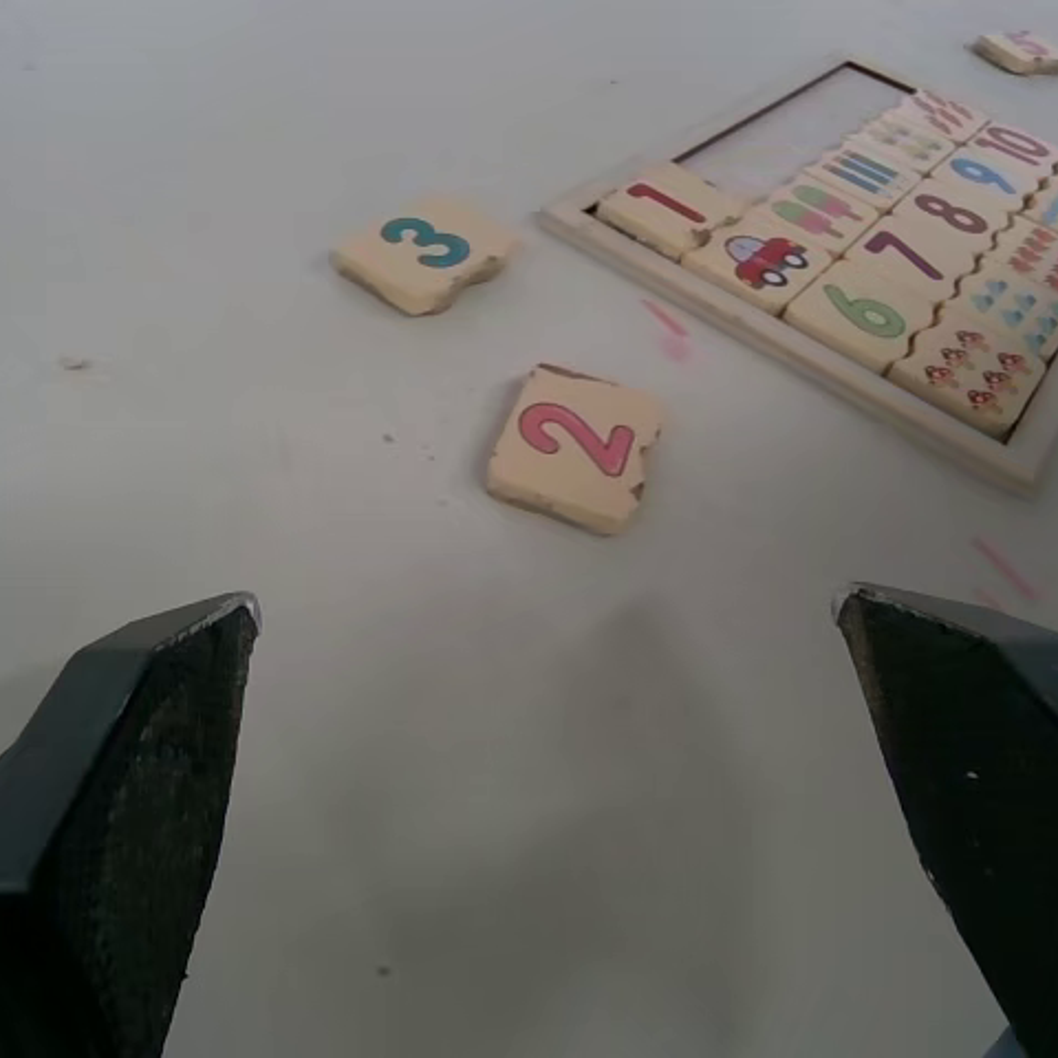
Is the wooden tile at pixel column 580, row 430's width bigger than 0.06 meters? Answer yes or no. No
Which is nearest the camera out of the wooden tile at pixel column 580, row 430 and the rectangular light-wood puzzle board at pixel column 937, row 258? The wooden tile
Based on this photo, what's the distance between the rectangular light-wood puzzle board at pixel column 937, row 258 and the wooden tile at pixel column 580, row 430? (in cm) 13.3 centimeters
